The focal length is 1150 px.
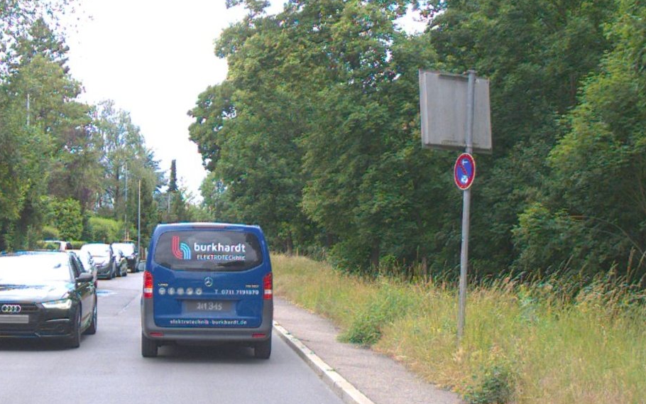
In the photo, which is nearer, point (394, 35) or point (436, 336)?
point (436, 336)

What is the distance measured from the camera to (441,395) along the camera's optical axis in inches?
466

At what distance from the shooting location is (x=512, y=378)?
1104cm

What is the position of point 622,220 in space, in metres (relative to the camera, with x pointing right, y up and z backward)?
(8.33, -0.51, -32.86)

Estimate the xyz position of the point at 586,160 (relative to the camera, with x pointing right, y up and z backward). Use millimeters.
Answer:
(6689, 1011, -29994)

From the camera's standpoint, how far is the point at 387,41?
121 feet

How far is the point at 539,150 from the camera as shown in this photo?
35.2 metres

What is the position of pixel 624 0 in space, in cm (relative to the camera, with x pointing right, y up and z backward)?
(578, 370, -2284)

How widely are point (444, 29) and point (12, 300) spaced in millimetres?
26486

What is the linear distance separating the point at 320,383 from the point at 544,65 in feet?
94.5

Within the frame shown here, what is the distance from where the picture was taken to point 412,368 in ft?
48.3

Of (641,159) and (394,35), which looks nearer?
(641,159)

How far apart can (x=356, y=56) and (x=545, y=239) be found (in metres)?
9.47

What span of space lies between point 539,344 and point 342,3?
92.6 feet

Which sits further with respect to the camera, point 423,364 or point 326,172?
point 326,172

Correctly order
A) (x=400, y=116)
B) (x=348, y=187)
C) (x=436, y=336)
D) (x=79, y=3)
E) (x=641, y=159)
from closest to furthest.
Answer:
(x=436, y=336)
(x=641, y=159)
(x=79, y=3)
(x=400, y=116)
(x=348, y=187)

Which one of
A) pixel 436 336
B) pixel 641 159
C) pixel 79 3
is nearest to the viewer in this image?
pixel 436 336

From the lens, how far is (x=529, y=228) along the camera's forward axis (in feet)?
101

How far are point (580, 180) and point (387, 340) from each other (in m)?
16.4

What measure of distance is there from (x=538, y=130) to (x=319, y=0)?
8342 mm

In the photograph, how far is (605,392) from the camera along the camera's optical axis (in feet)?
29.5

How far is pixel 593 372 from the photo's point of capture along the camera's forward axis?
977 centimetres

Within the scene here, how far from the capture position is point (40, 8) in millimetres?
34142
